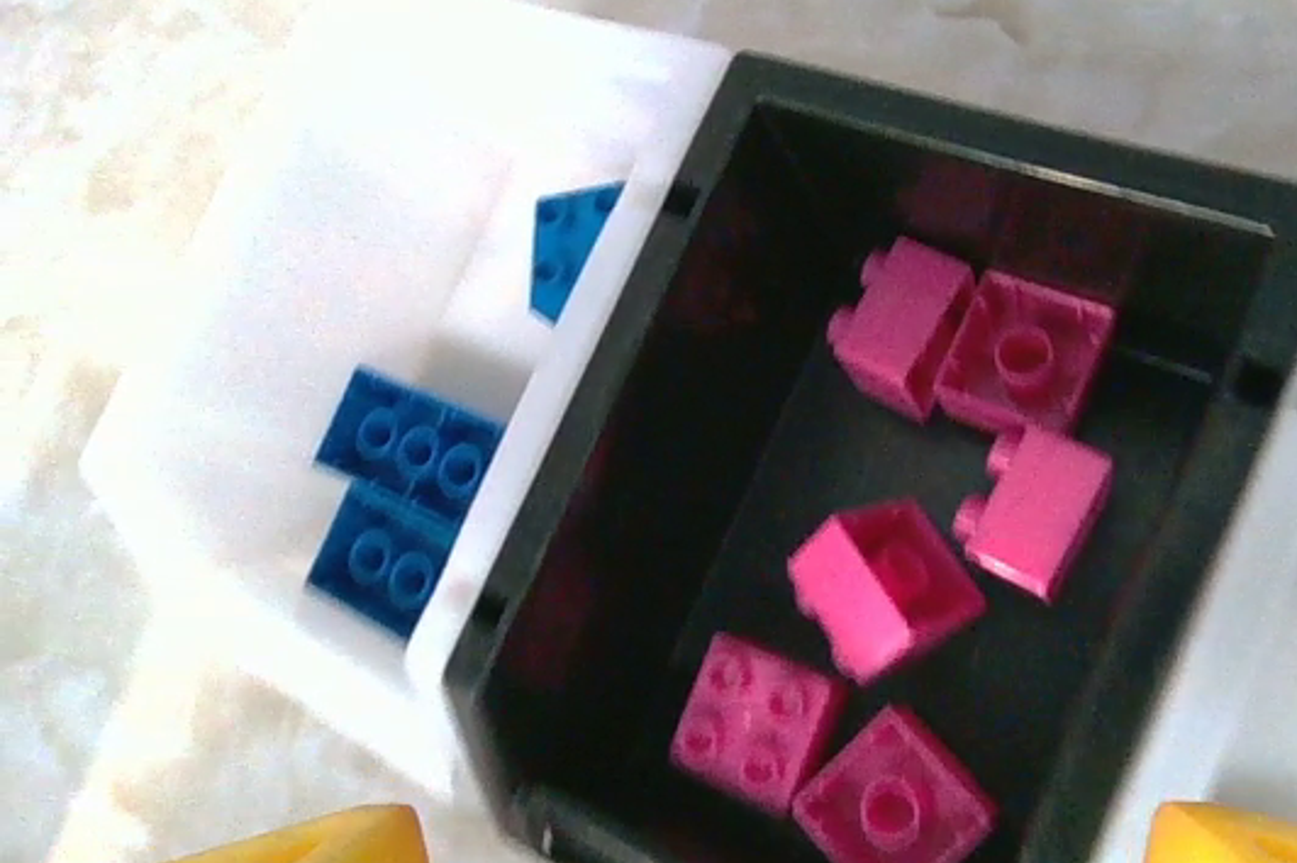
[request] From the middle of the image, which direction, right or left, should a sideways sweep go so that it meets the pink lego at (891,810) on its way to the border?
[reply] Right.
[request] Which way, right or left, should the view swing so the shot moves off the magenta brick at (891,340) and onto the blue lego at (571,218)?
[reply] Left.
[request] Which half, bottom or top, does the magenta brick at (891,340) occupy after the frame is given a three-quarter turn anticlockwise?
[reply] Bottom.
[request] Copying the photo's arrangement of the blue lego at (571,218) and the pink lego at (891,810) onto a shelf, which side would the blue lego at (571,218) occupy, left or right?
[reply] Left.
